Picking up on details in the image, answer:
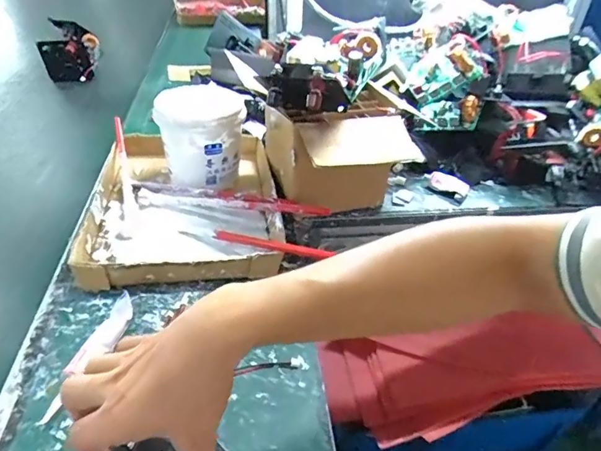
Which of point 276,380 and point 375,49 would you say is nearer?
point 276,380

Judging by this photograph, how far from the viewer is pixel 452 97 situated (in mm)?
732

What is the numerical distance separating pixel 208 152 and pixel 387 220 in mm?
271

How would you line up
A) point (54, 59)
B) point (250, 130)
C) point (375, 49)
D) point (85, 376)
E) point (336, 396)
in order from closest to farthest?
point (85, 376), point (375, 49), point (250, 130), point (336, 396), point (54, 59)

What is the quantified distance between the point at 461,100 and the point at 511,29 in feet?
0.746

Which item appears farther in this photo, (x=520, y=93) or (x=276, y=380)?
(x=520, y=93)

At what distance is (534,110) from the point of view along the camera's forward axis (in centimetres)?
75.7

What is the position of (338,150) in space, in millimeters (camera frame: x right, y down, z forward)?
(45, -88, 521)

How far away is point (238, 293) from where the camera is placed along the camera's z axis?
281mm

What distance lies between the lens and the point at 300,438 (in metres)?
0.378

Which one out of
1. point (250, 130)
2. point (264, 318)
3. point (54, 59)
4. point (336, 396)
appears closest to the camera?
point (264, 318)

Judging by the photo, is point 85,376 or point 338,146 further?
point 338,146

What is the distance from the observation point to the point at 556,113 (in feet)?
2.479

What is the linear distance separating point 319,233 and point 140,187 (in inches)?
10.30

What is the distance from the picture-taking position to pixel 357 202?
2.131 ft

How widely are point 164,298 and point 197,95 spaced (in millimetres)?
315

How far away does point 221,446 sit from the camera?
0.356 metres

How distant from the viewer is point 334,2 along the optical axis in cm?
111.6

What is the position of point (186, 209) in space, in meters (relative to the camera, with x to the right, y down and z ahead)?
(-0.158, -0.023, 0.618)

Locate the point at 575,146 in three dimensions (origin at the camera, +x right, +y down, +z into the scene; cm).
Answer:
(42.2, -12.1, 68.3)

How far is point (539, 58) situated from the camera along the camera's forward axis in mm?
755

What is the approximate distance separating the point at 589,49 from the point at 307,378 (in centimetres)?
79.6

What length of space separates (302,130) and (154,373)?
0.340m
